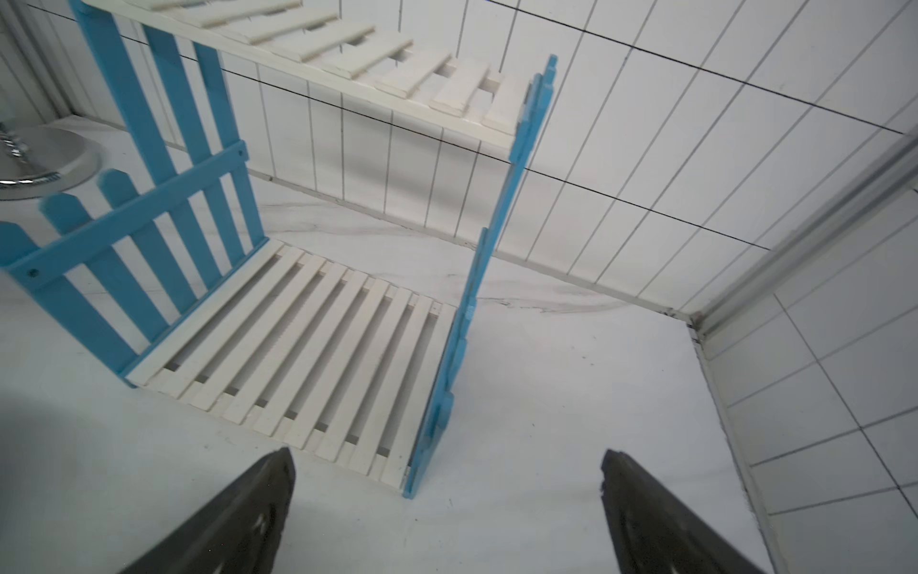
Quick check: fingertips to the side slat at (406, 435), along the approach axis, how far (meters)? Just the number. 0.169
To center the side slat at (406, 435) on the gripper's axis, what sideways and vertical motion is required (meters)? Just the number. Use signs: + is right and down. -0.043, 0.186
